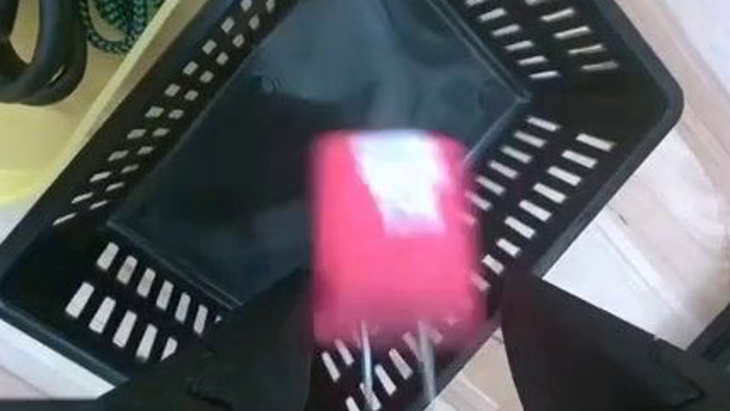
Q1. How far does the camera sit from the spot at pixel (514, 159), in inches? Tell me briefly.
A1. In camera coordinates, the spot at pixel (514, 159) has a depth of 7.4 inches.

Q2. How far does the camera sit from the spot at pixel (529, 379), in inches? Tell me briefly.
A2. In camera coordinates, the spot at pixel (529, 379) has a depth of 3.7 inches.

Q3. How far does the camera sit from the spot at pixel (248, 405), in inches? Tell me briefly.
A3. In camera coordinates, the spot at pixel (248, 405) has a depth of 2.5 inches.

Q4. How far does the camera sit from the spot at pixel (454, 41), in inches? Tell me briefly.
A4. In camera coordinates, the spot at pixel (454, 41) has a depth of 7.4 inches.

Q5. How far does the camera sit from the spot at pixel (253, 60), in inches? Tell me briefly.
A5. In camera coordinates, the spot at pixel (253, 60) has a depth of 6.8 inches.

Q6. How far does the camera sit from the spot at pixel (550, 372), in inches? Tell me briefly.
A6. In camera coordinates, the spot at pixel (550, 372) has a depth of 3.4 inches.

